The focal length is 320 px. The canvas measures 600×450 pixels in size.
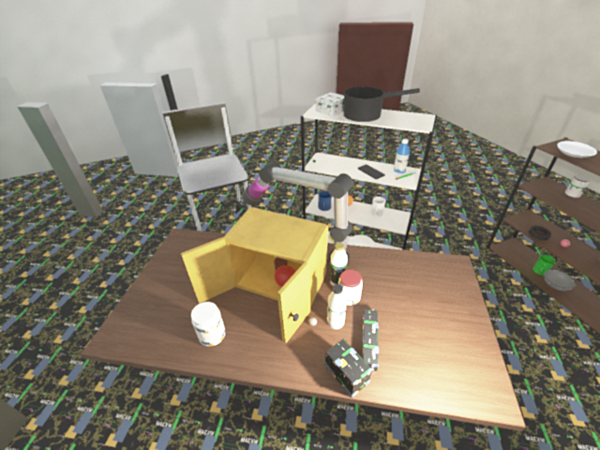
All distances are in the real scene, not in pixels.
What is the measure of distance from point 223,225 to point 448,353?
1.93m

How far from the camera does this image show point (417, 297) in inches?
45.00

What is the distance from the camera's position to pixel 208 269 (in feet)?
3.56

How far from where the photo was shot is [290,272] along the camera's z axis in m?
1.13

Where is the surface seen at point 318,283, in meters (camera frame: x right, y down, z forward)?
(0.065, 0.209, 1.156)

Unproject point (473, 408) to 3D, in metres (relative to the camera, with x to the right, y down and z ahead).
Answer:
(0.462, 0.487, 0.859)

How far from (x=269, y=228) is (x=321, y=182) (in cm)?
23.3

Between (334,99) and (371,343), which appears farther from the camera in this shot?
(334,99)

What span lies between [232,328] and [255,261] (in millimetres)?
296

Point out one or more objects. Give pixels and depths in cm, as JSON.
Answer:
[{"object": "bottle", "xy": [337, 263], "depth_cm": 111.5}, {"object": "jar", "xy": [351, 286], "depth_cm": 106.3}, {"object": "box", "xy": [370, 338], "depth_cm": 98.1}]

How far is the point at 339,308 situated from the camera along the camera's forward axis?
98.8 centimetres

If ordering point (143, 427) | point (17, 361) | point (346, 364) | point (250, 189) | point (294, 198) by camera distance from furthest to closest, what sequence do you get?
point (294, 198)
point (17, 361)
point (143, 427)
point (250, 189)
point (346, 364)

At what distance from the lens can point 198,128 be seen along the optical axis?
2.28 metres

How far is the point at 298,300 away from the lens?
98.6 cm

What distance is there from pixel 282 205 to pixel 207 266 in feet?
5.56

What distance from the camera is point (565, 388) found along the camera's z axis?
60.17 inches

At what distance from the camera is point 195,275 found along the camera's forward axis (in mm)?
1066

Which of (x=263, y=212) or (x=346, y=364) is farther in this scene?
(x=263, y=212)
